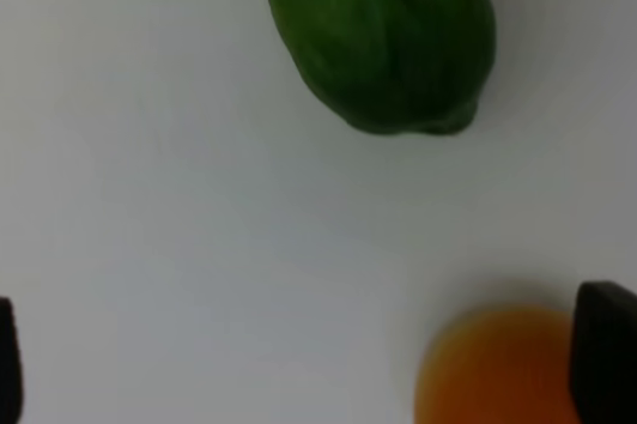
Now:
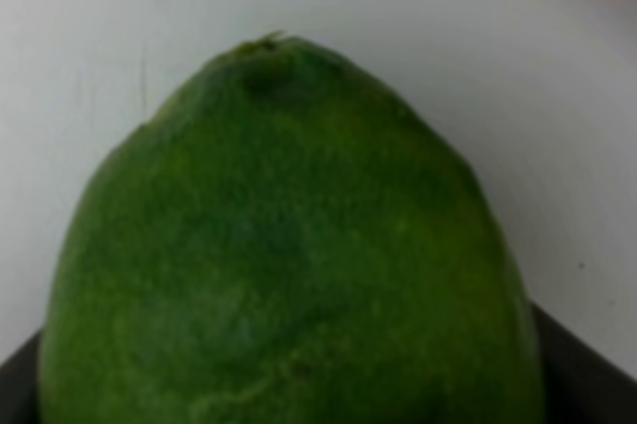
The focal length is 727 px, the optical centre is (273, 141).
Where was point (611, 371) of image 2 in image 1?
on the gripper
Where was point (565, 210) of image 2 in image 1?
out of view
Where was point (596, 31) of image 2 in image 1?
out of view
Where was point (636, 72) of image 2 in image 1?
out of view
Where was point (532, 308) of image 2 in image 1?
on the gripper
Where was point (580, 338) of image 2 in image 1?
on the gripper
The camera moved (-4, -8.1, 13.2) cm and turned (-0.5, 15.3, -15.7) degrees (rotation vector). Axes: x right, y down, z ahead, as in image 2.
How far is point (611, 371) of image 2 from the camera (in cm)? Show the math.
Same point in image 1: it moves with the camera, so can't triangulate
Estimated depth ~ 9.1 cm
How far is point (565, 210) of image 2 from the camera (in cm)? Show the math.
Same point in image 1: out of view, so can't triangulate
Estimated depth ~ 15.1 cm
